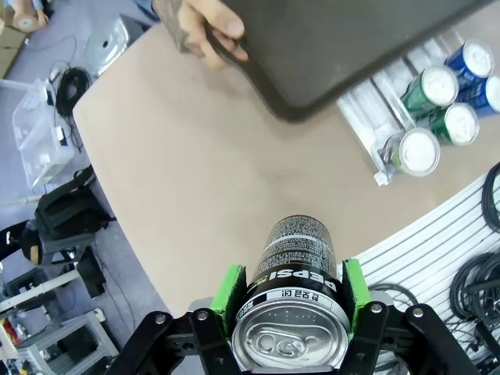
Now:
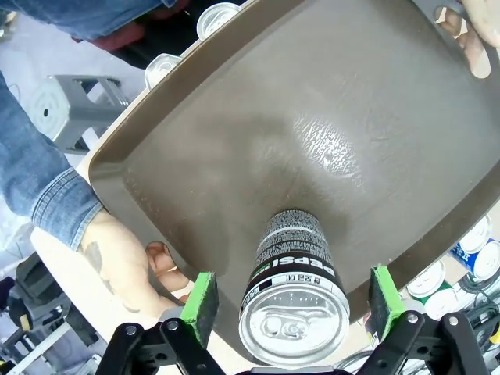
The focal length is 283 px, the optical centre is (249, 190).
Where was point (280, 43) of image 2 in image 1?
out of view
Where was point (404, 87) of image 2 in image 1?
out of view
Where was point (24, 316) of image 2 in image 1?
[35, 247]
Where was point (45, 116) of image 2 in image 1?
[104, 47]
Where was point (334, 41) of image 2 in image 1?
out of view
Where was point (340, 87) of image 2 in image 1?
out of view
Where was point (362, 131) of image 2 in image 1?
out of view
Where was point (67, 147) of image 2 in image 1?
hidden
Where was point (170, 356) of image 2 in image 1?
on the gripper
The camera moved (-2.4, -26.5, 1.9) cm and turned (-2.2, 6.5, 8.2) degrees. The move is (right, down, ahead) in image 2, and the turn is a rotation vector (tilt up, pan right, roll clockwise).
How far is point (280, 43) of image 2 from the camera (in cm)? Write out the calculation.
Match in image 1: out of view, so can't triangulate
Depth ≈ 22.0 cm
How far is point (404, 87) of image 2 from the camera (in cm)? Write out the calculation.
Match in image 1: out of view, so can't triangulate
Depth ≈ 21.3 cm
